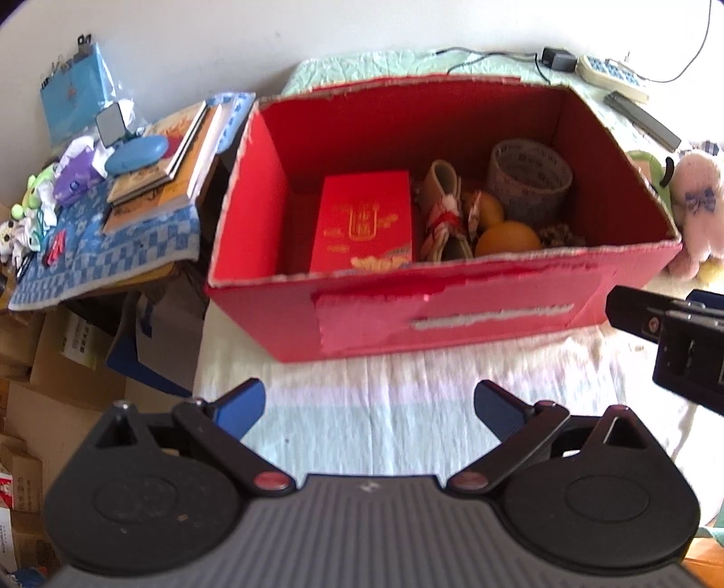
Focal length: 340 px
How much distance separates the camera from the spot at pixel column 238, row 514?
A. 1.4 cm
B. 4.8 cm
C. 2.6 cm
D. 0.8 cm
B
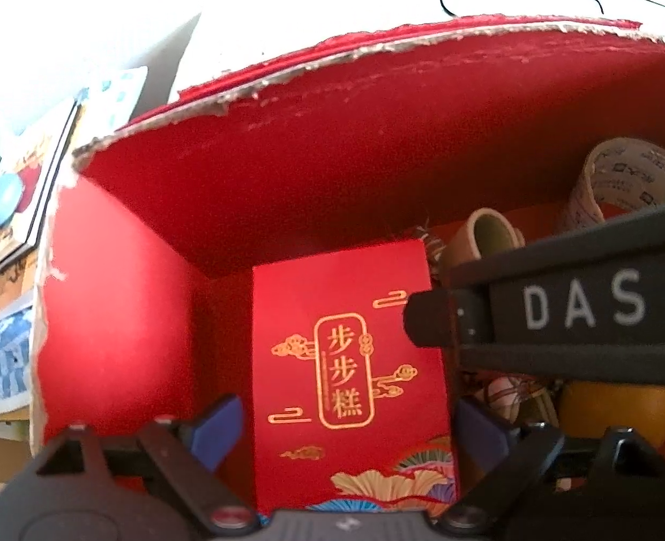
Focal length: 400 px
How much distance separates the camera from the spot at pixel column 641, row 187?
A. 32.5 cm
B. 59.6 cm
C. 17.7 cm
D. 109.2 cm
C
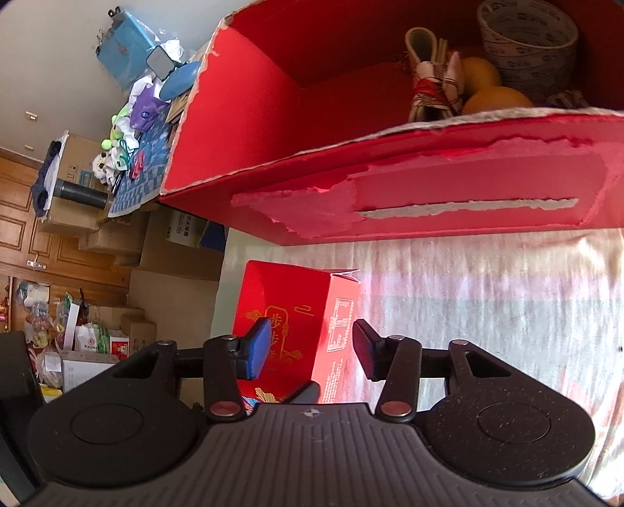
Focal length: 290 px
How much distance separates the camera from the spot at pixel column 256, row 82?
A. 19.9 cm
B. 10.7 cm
A
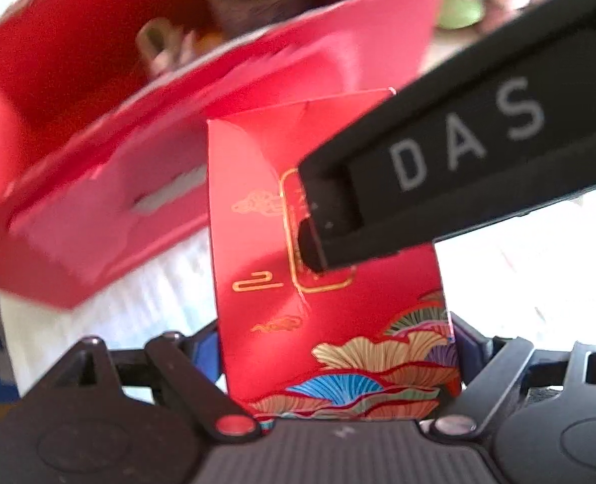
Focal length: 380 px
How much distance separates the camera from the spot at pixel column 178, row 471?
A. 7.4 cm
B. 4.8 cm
B
